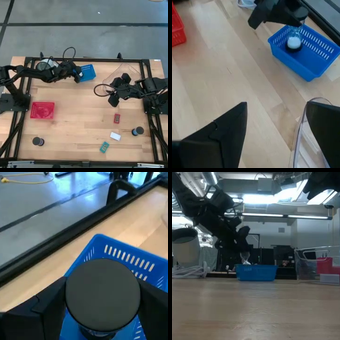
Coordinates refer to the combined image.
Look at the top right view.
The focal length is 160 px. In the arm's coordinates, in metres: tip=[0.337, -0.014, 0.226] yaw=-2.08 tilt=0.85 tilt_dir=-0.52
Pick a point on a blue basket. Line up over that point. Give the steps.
Blue basket: pixel (315, 54)
Spot straight below the gripper: (268, 146)
Error right in the image ≈ 0.133 m
Error up in the image ≈ 0.239 m
Image right, in the arm's axes = (cos(yaw), sin(yaw)) = (cos(-2.08), sin(-2.08)) = (-0.487, -0.873)
Image up, in the arm's axes = (-sin(yaw), cos(yaw)) = (0.873, -0.487)
Move = error right × image right + error up × image up = 0.133 × (-0.487, -0.873) + 0.239 × (0.873, -0.487) = (0.144, -0.233) m
New position = tip + move = (0.337, -0.014) + (0.144, -0.233) = (0.481, -0.247) m
Length of the move = √(0.144² + (-0.233)²) = 0.274 m
Lined up before the move (within 0.02 m)? 0.274 ≥ 0.02, so no
